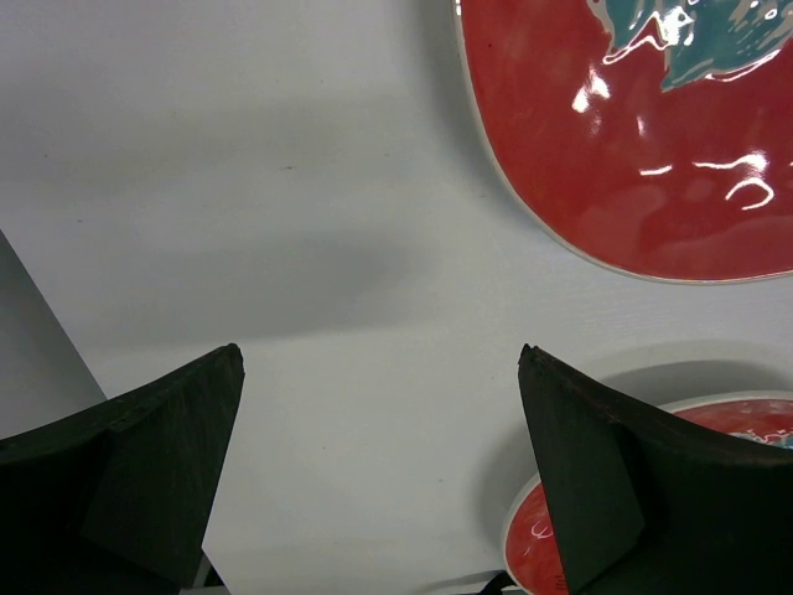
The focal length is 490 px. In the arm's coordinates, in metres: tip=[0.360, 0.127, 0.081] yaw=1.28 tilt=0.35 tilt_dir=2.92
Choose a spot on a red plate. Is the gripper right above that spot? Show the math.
Red plate: pixel (662, 182)
Going straight down, the gripper lands at: (388, 259)
Offset right in the picture ≈ 0.102 m
Offset up in the picture ≈ 0.039 m
Picture right, in the arm's axes = (cos(yaw), sin(yaw)) = (cos(1.28), sin(1.28)) = (0.287, 0.958)
Picture up, in the arm's axes = (-sin(yaw), cos(yaw)) = (-0.958, 0.287)
Move = offset right · picture right + offset up · picture up = 0.102 · (0.287, 0.958) + 0.039 · (-0.958, 0.287) = (-0.008, 0.109) m
New position = tip + move = (0.360, 0.127) + (-0.008, 0.109) = (0.352, 0.236) m
Distance to move = √((-0.008)² + 0.109²) = 0.109 m
Lined up (within 0.02 m)? 0.109 ≥ 0.02, so no
